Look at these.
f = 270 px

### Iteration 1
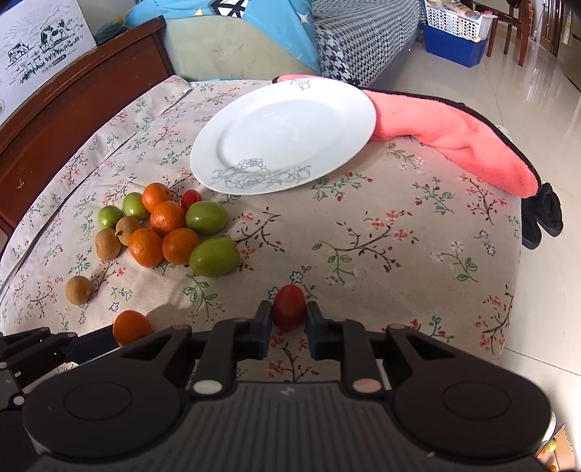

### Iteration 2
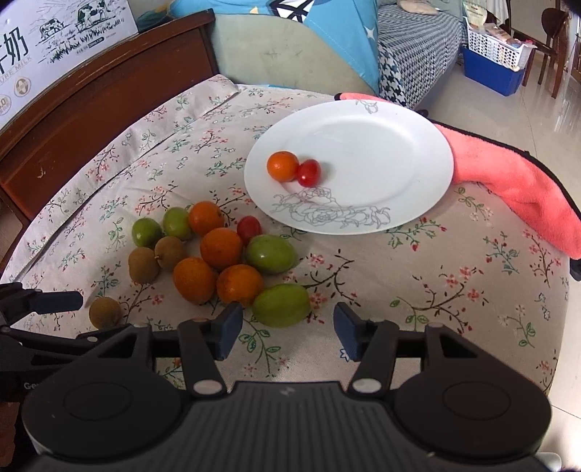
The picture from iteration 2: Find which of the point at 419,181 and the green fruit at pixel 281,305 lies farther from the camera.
the point at 419,181
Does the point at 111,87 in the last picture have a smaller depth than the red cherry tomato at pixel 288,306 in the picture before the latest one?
no

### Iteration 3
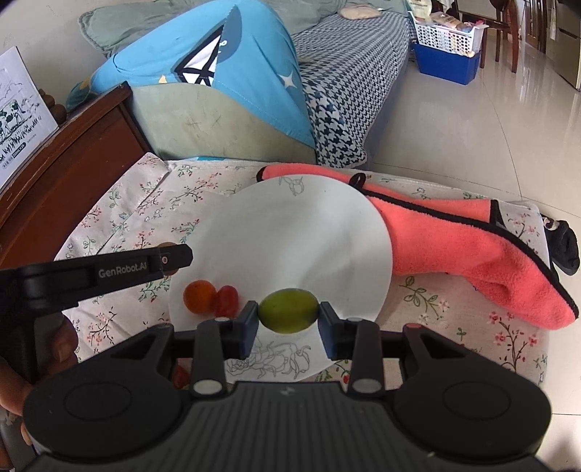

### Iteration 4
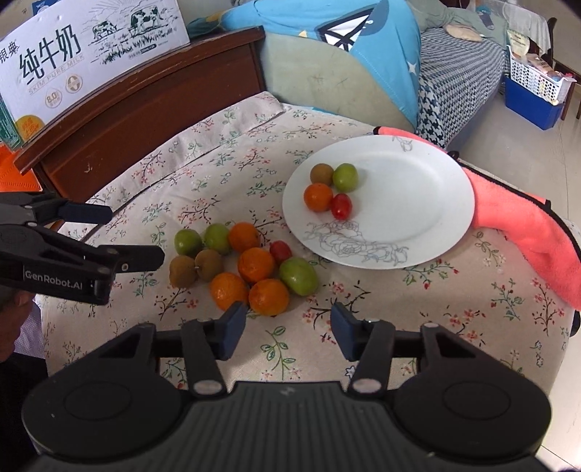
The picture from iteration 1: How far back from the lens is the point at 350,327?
around 9.2 cm

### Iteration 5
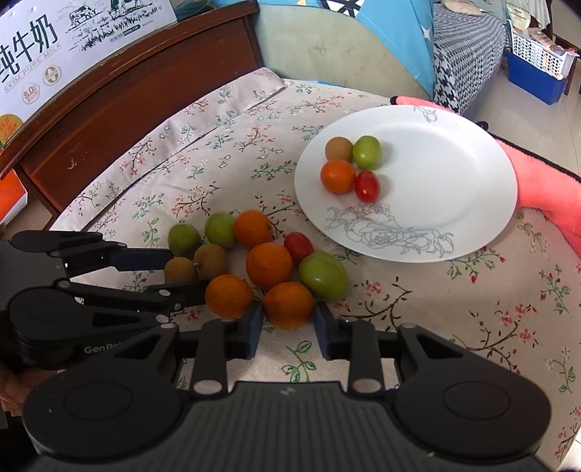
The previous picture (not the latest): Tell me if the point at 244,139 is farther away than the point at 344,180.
yes

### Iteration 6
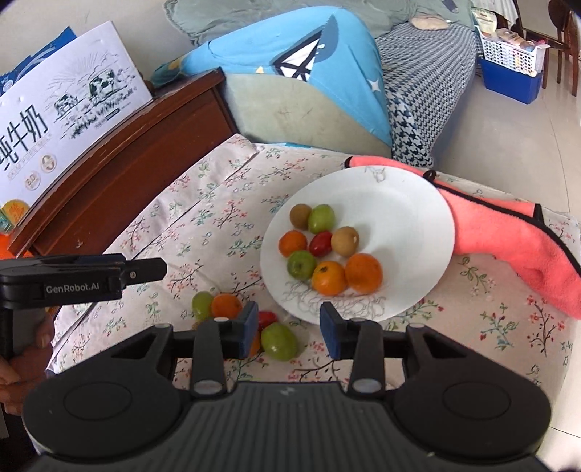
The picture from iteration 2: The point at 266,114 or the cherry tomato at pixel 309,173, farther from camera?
the point at 266,114
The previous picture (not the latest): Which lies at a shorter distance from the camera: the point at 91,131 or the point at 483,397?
the point at 483,397
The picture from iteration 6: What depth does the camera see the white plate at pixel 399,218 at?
around 27.0 cm
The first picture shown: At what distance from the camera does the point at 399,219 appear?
around 20.4 cm
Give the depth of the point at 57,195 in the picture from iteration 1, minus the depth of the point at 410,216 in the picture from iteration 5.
11.8 cm
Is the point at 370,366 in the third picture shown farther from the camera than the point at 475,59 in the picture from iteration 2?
no
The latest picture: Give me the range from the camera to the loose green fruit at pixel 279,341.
around 21.2 cm
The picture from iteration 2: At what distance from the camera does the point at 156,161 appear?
around 33.8 cm
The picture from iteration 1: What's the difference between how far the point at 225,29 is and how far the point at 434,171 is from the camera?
around 12.4 cm
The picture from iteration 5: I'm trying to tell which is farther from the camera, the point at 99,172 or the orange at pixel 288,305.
the point at 99,172
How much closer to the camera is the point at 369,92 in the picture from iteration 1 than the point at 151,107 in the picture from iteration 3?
11.7 cm
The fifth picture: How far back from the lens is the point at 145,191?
around 32.0 cm
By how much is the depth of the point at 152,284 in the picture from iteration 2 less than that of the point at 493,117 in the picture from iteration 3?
65.1 cm
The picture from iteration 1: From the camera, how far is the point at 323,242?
around 20.1 cm
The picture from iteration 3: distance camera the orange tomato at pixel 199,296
around 21.8 cm
